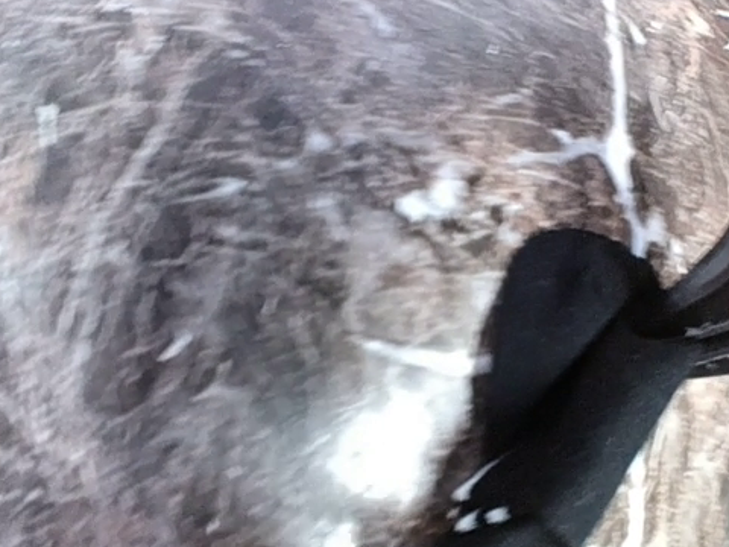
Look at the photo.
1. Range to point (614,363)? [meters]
about 0.107 m
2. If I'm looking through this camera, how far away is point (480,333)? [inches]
about 4.6 in
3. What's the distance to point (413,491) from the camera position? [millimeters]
about 105 mm
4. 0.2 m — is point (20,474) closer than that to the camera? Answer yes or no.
yes
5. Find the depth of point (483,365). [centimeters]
about 11.5 cm
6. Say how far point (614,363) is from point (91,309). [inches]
about 4.3 in
